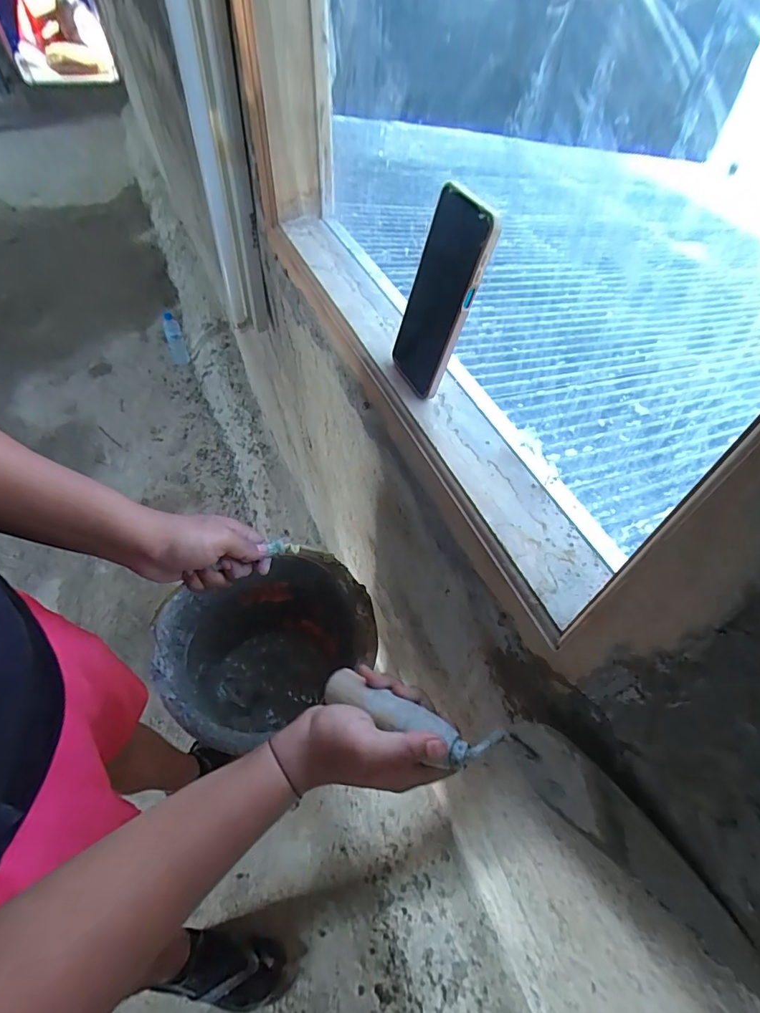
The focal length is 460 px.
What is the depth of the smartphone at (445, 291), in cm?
41.6
